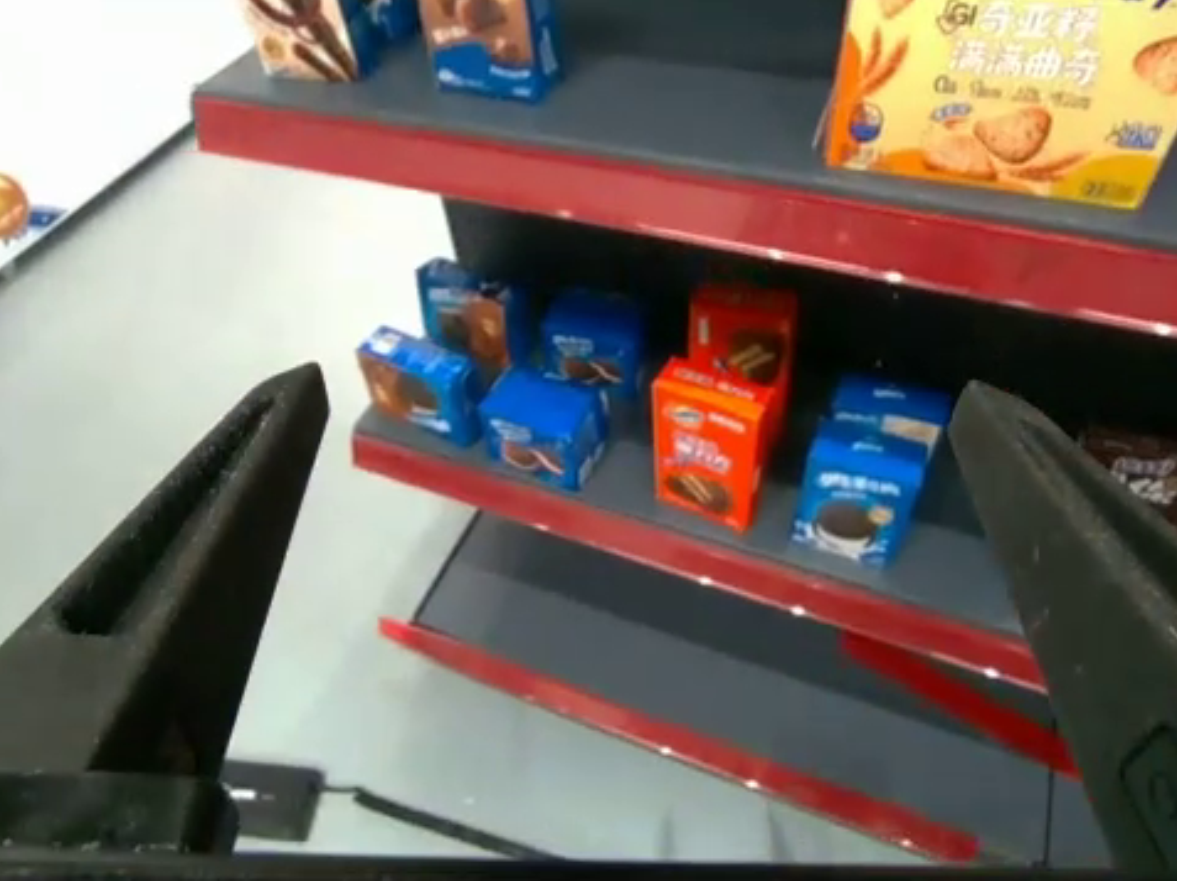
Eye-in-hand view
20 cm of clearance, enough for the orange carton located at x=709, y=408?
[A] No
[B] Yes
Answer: B
